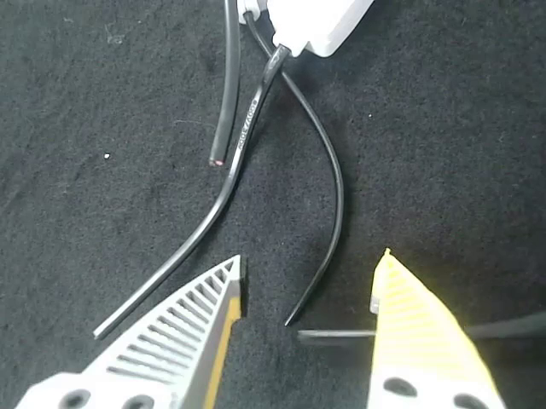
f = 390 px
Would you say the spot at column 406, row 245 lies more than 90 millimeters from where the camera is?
yes
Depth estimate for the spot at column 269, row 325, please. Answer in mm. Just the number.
148
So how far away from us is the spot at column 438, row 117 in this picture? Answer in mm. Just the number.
142
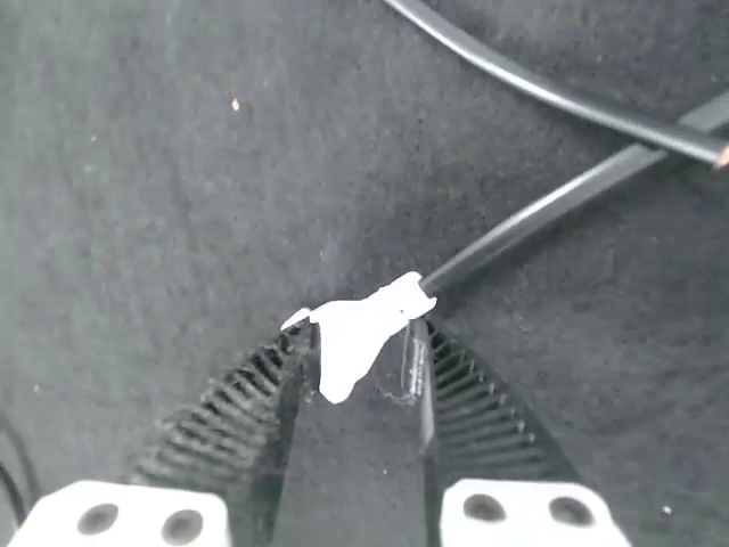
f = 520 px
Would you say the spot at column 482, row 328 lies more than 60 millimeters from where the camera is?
yes
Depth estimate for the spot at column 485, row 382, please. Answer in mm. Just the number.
102
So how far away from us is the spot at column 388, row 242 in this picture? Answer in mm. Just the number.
130
